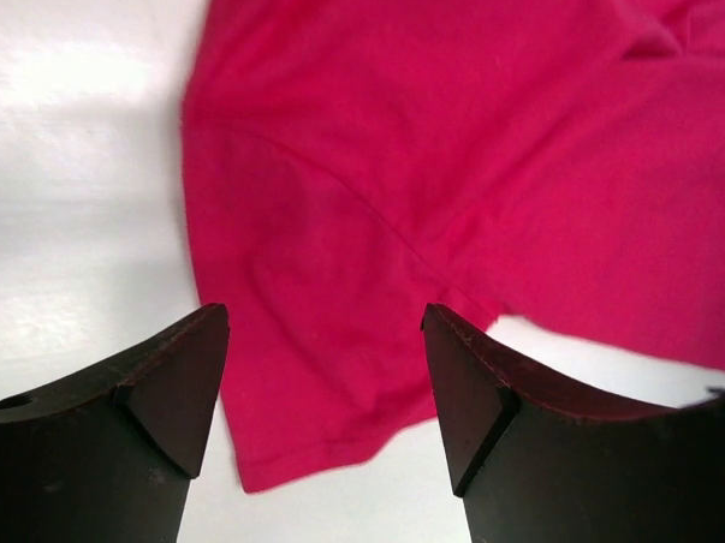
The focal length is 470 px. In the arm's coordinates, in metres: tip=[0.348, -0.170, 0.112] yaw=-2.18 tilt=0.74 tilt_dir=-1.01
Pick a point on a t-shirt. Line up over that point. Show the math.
T-shirt: at (437, 147)
Spot straight below the gripper: (266, 254)
Offset right in the picture ≈ 0.093 m
Offset up in the picture ≈ 0.053 m
Picture right, in the arm's axes = (cos(yaw), sin(yaw)) = (cos(-2.18), sin(-2.18)) = (-0.572, -0.820)
Picture up, in the arm's axes = (-sin(yaw), cos(yaw)) = (0.820, -0.572)
Move = offset right × picture right + offset up × picture up = 0.093 × (-0.572, -0.820) + 0.053 × (0.820, -0.572) = (-0.010, -0.107) m
New position = tip + move = (0.348, -0.170) + (-0.010, -0.107) = (0.338, -0.277) m
Distance to move = √((-0.010)² + (-0.107)²) = 0.107 m
Lined up before the move (within 0.02 m)? 0.107 ≥ 0.02, so no
